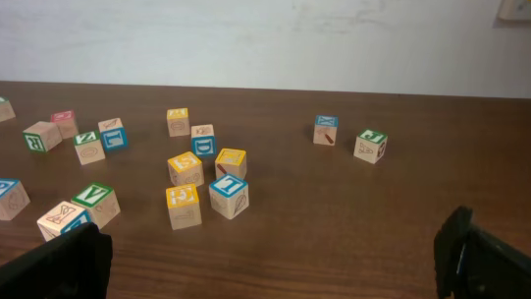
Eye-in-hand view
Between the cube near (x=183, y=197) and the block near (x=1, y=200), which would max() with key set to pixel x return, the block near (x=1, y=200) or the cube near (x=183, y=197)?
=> The cube
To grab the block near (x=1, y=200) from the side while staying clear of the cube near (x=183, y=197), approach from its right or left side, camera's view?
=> Left
